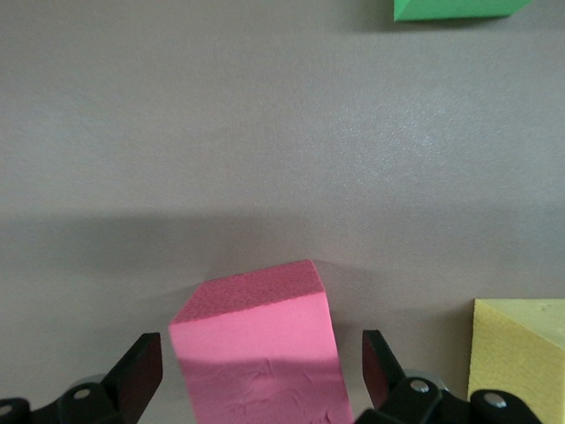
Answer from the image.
Operator: If the camera were centred on the yellow block seen at (516, 354) and should pan to centre the deep pink block seen at (257, 354), which pan direction would be an error, left or right?
a) right
b) left
Robot: a)
Operator: In a swap of the yellow block seen at (516, 354) and the deep pink block seen at (257, 354), is the yellow block seen at (516, 354)'s trip across the image toward the right or left?
a) right
b) left
Robot: b)
